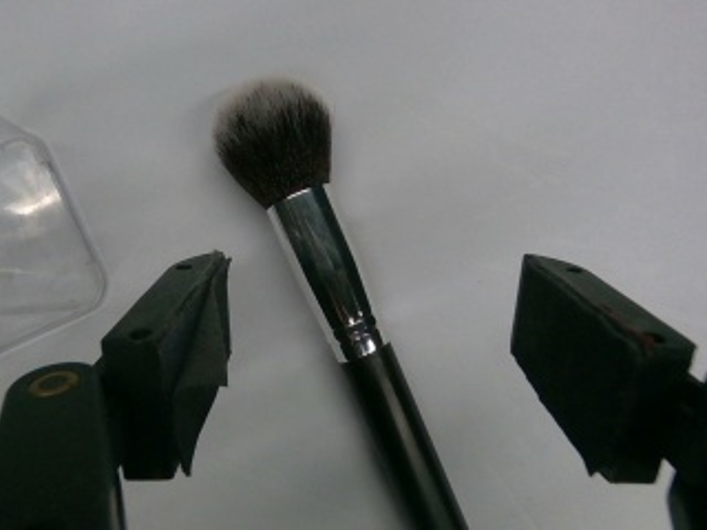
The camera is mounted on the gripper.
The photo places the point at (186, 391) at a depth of 77 mm.
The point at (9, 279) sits 143 mm from the camera.
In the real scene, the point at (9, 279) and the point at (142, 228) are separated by 43 mm, point to point.
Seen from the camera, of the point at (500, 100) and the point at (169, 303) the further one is the point at (500, 100).
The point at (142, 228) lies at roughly 150 mm from the camera.
